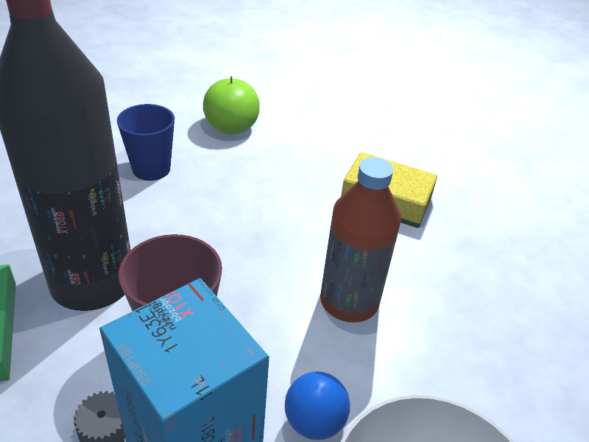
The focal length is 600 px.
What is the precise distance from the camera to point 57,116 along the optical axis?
0.47 meters

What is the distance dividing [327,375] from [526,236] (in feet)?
1.19

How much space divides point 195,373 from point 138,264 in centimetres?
25.9

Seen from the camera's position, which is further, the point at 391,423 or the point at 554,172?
the point at 554,172

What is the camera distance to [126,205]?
2.420 feet

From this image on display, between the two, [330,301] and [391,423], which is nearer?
[391,423]

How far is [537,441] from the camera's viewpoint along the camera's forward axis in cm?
54.3

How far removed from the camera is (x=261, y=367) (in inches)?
13.56

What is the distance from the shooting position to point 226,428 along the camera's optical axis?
361mm

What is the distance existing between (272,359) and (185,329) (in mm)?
250

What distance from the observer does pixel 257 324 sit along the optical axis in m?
0.62

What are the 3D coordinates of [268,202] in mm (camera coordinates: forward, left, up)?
(759, 33, 23)

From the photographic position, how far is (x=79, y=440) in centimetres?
50.9

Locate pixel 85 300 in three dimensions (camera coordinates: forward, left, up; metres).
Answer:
(0.604, 0.209, -0.079)

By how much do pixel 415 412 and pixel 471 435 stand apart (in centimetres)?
5.0

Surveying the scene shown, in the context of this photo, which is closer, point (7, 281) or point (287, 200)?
point (7, 281)

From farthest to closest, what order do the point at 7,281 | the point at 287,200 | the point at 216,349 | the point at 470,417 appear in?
1. the point at 287,200
2. the point at 7,281
3. the point at 470,417
4. the point at 216,349

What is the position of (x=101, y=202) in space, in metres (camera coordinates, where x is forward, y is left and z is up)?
(0.540, 0.172, 0.017)

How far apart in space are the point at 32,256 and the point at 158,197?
164 mm

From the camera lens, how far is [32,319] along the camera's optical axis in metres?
0.60

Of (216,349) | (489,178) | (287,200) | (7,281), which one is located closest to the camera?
(216,349)

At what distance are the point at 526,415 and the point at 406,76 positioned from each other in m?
0.63

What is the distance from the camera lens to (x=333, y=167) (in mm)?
823
